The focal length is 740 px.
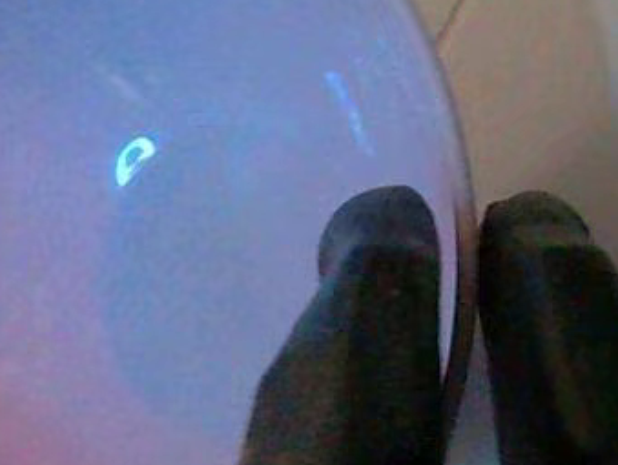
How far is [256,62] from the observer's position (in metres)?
0.136

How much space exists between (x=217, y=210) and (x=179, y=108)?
0.022 meters

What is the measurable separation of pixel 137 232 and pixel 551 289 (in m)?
0.106

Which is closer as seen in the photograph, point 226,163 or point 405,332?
point 405,332

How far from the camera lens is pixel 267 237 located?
0.145 m

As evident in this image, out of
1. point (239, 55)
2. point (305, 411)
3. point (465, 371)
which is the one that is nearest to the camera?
point (305, 411)

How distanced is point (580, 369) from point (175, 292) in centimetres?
10.4

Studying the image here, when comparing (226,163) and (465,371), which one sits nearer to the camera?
(465,371)

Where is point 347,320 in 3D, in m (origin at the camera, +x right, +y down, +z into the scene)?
(0.004, 0.008, 0.069)

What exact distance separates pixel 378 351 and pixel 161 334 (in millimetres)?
96

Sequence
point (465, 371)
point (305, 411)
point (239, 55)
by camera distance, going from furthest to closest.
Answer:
point (239, 55) → point (465, 371) → point (305, 411)

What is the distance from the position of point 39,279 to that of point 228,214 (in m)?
0.045

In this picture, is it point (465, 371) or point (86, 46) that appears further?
point (86, 46)

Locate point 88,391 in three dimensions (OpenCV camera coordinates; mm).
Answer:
(-45, 32, 158)

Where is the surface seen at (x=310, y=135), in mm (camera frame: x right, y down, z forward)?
(0, -18, 135)

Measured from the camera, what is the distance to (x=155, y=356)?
0.155m

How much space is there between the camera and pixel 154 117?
15.4cm

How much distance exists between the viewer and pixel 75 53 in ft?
0.494

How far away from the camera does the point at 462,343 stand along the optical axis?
0.086 m

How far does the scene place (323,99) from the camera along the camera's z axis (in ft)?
0.426

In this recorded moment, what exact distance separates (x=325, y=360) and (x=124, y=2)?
0.101 m

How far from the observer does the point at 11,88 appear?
154 millimetres

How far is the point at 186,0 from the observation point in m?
0.136
